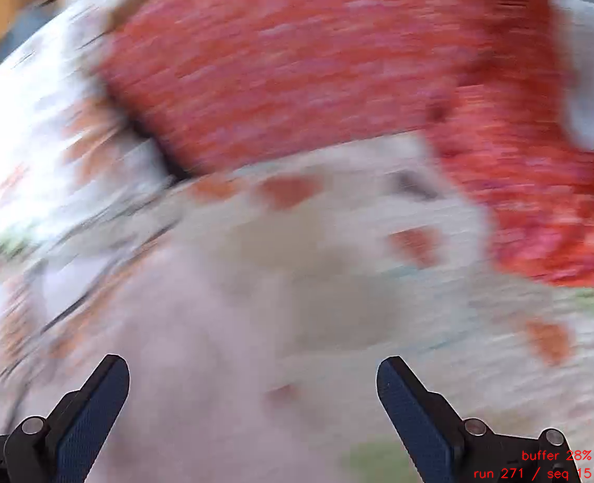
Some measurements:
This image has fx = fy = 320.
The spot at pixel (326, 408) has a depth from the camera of 20.2cm.
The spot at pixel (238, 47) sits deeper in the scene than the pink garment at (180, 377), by 19.8cm.
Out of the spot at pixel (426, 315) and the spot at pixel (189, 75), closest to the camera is the spot at pixel (426, 315).
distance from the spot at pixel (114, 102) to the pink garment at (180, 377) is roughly 43.7cm
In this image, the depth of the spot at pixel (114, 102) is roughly 42.3cm.
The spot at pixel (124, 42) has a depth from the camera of 37.9cm.
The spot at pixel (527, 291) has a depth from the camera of 26.0cm.
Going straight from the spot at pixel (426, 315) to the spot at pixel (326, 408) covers 12.0cm.
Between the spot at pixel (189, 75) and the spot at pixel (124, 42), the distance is 12.4cm.
